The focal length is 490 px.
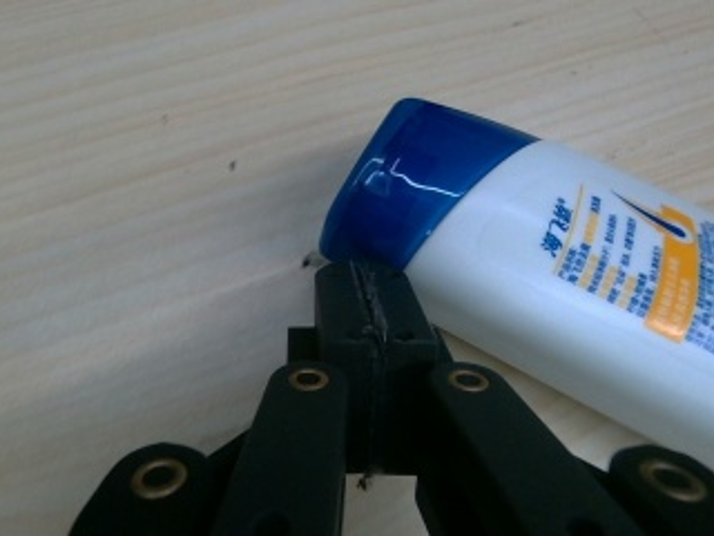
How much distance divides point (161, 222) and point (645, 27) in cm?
18.4

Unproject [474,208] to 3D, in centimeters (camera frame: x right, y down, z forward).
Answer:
(2.6, -1.3, 11.1)

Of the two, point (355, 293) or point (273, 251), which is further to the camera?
point (273, 251)

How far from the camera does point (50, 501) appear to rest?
10.3 centimetres

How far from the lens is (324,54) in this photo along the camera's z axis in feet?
0.525

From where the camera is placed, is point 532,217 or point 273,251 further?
point 273,251

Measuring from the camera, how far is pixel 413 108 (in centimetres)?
12.1

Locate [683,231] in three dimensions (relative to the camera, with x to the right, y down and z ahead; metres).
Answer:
(0.074, -0.008, 0.116)

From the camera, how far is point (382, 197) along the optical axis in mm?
114

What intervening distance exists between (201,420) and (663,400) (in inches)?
4.11

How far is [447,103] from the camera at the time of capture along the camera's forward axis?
0.159m

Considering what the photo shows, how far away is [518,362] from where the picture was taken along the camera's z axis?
0.399 ft

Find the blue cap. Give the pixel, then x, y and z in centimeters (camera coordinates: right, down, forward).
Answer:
(416, 186), at (1.3, -1.9, 11.3)

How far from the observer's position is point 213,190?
136mm

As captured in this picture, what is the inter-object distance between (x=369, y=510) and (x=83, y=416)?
70 millimetres

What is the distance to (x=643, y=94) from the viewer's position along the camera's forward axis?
17.2cm

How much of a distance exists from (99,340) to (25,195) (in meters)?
0.049
